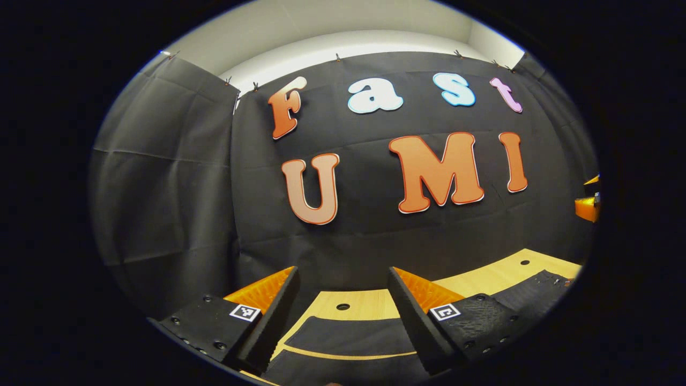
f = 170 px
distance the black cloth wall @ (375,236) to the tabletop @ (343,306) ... 370 millimetres
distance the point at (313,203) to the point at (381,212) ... 271 millimetres
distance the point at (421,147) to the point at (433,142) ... 61 millimetres
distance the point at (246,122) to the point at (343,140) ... 519 millimetres
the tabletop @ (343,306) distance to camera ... 577 millimetres
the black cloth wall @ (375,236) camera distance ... 644 millimetres
